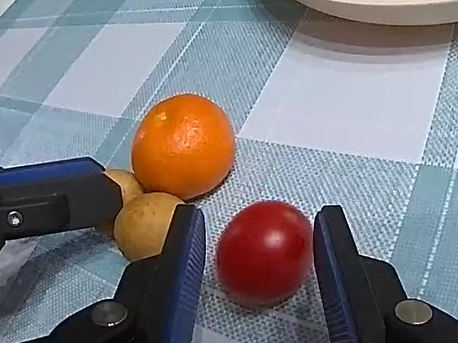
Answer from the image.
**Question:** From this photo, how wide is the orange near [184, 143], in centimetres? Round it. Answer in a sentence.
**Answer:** The physical width of the orange near [184, 143] comes out to 4 centimetres.

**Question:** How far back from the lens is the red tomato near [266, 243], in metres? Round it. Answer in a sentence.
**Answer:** The camera sees the red tomato near [266, 243] at a depth of 0.13 metres.

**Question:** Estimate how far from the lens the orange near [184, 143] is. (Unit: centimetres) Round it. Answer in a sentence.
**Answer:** Measured from the camera, the orange near [184, 143] is 17 centimetres away.

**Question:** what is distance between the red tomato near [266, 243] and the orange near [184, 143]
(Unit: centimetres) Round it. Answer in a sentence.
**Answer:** The actual distance between the red tomato near [266, 243] and the orange near [184, 143] is close to 5 centimetres.

